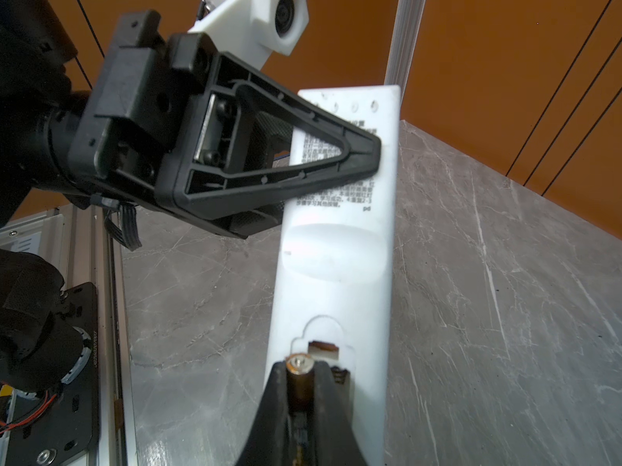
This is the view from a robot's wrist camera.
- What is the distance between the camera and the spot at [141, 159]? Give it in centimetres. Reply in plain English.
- The depth is 10.0 centimeters.
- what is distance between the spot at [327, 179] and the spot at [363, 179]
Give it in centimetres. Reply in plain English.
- The distance is about 1.6 centimeters.
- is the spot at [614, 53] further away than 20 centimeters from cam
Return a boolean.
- True
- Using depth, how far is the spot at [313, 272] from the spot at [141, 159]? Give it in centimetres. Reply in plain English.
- Somewhere around 8.0 centimeters.
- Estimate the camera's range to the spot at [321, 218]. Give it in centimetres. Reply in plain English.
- It's 11.0 centimeters away.
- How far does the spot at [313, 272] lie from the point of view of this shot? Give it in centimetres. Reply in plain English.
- Somewhere near 10.8 centimeters.
